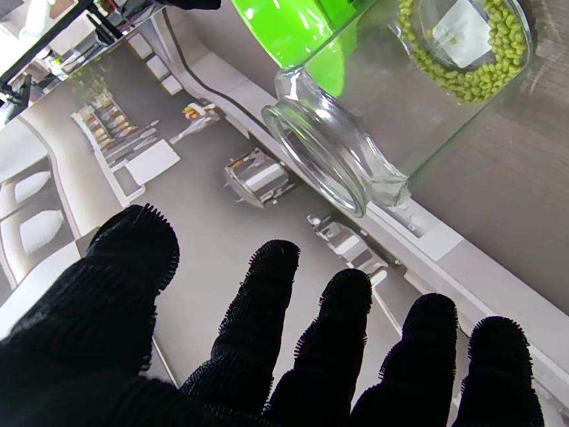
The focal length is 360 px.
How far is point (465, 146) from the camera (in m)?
0.347
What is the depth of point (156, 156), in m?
0.782
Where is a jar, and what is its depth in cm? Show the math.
Pixel: (354, 147)
Edge pixels: (349, 20), (456, 133)
Span in the image = √((456 − 349)² + (133 − 20)²) = 156 px
Physical span ≈ 9.2 cm
Depth = focal length × physical span ÷ span in the image = 360 × 9.2 ÷ 156 = 21.2 cm
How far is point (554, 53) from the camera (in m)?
0.205
